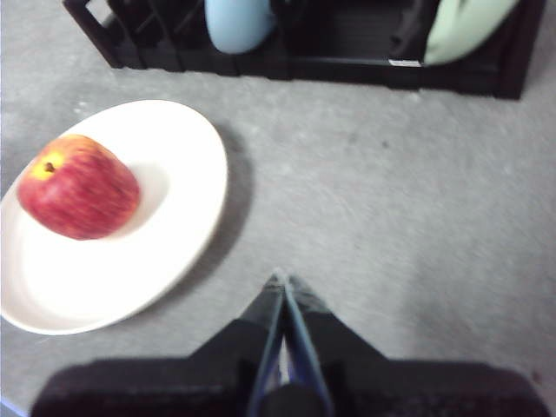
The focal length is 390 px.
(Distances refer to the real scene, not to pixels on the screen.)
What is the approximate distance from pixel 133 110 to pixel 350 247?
0.224 meters

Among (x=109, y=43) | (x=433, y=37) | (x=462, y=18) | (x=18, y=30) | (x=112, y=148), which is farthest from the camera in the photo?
(x=18, y=30)

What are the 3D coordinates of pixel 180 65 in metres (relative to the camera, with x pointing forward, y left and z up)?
(0.390, 0.104, 0.141)

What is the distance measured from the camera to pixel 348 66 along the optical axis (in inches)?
12.39

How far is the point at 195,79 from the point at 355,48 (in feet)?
0.512

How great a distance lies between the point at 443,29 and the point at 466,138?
0.254ft

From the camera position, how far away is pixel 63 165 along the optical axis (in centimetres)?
26.0

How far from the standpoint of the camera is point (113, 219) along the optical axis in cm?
28.3

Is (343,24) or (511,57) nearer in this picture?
(511,57)

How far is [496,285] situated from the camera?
21.8 centimetres

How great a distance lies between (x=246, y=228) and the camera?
28.2cm

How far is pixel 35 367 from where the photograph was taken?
26.9 centimetres

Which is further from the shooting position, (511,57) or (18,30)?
(18,30)

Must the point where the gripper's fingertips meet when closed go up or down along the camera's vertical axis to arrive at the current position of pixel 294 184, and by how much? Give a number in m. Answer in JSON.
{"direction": "up", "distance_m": 0.043}

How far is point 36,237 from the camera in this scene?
315mm

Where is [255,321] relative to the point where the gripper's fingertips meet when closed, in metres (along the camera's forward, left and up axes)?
(-0.038, 0.007, -0.002)

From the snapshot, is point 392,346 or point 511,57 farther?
point 511,57

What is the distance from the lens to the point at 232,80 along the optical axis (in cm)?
37.1

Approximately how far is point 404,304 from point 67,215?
0.729 ft

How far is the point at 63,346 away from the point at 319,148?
231 millimetres

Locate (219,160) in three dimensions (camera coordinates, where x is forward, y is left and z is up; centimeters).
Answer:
(30.0, 5.0, 3.6)

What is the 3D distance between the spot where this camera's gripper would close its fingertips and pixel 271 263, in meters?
0.129

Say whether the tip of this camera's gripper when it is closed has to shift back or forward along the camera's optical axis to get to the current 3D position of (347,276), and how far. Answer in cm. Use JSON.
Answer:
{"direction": "forward", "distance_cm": 11.0}

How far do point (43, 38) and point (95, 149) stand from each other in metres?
0.356

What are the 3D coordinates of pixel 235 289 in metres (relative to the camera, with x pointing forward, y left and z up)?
(0.259, 0.032, -0.055)

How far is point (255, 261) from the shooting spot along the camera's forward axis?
0.873 ft

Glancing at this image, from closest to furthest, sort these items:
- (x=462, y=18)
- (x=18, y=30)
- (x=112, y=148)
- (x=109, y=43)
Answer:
(x=462, y=18) < (x=112, y=148) < (x=109, y=43) < (x=18, y=30)
